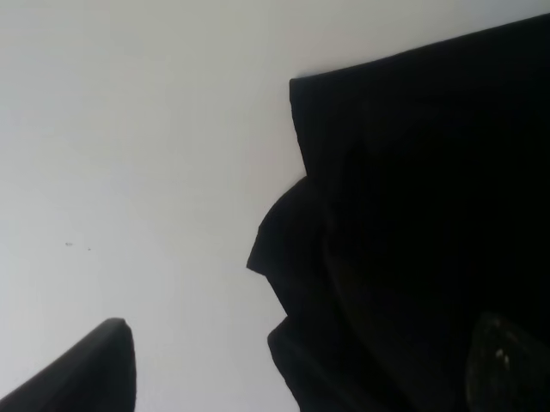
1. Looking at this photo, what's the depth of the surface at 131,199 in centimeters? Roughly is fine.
24 cm.
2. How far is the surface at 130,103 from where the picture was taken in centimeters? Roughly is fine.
23 cm.
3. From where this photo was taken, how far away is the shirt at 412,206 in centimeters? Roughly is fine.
24 cm.
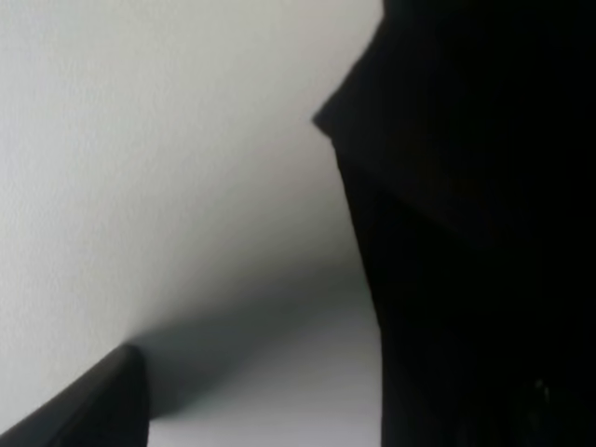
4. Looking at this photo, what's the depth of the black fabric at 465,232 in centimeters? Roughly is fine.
11 cm.
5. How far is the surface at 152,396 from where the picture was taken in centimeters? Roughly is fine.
12 cm.
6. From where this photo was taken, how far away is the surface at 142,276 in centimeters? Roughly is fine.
12 cm.
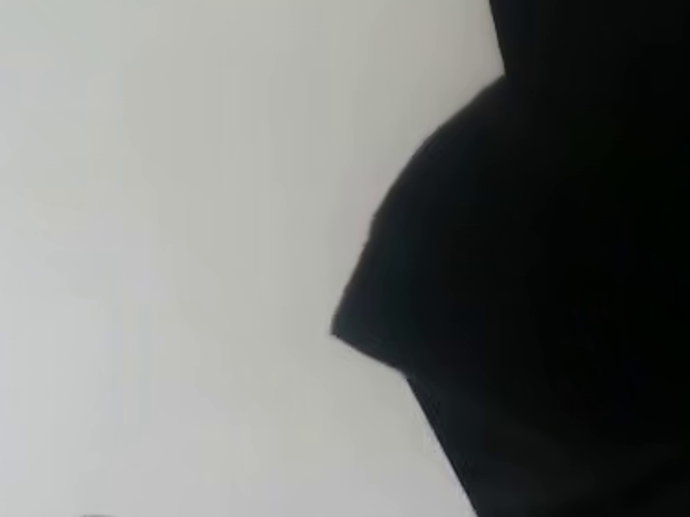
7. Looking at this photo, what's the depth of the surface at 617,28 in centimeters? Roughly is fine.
18 cm.
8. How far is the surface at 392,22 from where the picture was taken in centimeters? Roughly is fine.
17 cm.
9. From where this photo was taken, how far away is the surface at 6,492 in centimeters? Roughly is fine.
19 cm.
